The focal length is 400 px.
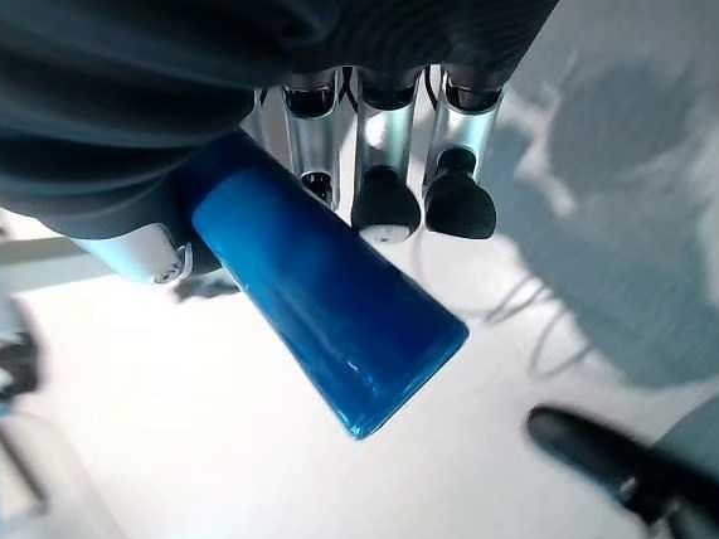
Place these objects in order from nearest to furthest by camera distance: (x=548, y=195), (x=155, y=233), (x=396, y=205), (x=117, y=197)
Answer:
(x=117, y=197) → (x=155, y=233) → (x=396, y=205) → (x=548, y=195)

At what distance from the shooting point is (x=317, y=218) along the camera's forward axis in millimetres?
96

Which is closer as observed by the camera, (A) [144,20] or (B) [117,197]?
(A) [144,20]

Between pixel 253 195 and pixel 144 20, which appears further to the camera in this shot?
pixel 253 195

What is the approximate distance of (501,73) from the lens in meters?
0.107

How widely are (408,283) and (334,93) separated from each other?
72 mm

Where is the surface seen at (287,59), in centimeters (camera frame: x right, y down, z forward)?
(-1.2, -3.3, 6.4)

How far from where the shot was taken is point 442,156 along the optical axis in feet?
0.464

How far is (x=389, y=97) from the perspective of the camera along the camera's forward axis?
0.119 meters

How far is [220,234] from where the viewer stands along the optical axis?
100 mm

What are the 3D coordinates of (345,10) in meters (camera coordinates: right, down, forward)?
(-0.002, -0.041, 0.064)

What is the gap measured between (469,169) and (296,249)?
79 millimetres

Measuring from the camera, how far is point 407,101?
124 mm

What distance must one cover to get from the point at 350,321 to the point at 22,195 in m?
0.061

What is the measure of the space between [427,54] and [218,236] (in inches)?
2.49

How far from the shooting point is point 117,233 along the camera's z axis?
82 millimetres

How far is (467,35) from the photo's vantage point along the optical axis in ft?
0.260
